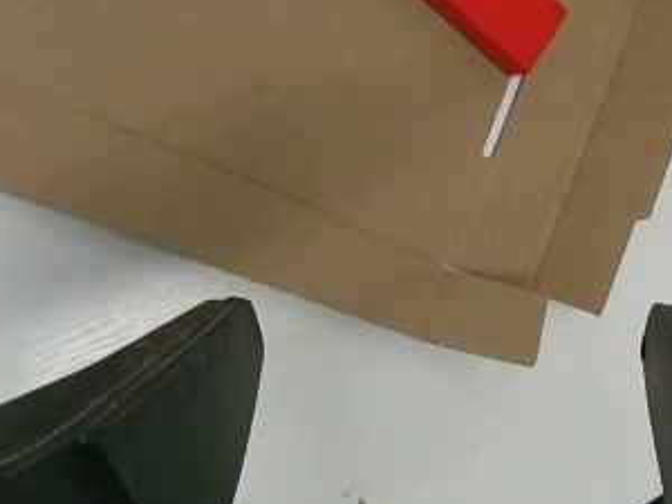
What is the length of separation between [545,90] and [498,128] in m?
0.024

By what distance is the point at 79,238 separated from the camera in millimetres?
269

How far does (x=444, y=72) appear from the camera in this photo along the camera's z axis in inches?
11.77

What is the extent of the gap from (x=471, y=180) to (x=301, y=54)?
7.4 cm

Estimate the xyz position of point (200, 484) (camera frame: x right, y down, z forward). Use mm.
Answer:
(-18, 32, 125)

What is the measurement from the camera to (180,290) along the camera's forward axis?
0.921ft

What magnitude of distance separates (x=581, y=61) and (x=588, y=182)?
4.5 cm

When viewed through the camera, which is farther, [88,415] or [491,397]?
[491,397]

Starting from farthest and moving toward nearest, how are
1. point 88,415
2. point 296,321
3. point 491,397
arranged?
point 491,397
point 296,321
point 88,415

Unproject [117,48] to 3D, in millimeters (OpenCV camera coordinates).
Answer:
(-62, -60, 265)

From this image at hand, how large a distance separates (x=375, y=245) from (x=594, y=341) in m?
0.102

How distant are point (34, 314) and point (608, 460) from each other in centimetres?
21.9

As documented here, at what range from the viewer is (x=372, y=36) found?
28.9 cm

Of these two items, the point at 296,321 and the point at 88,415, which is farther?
the point at 296,321

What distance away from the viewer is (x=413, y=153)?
29.9 centimetres

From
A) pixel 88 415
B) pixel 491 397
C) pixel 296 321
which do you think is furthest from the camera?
pixel 491 397

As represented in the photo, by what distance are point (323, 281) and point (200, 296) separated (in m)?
0.039

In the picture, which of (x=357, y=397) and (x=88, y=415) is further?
(x=357, y=397)

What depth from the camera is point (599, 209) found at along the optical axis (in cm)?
31.7

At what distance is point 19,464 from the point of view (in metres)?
0.084

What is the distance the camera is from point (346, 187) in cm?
29.2

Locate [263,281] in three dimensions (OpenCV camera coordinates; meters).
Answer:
(-0.022, 0.009, 0.287)

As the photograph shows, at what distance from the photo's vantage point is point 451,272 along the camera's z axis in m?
0.308
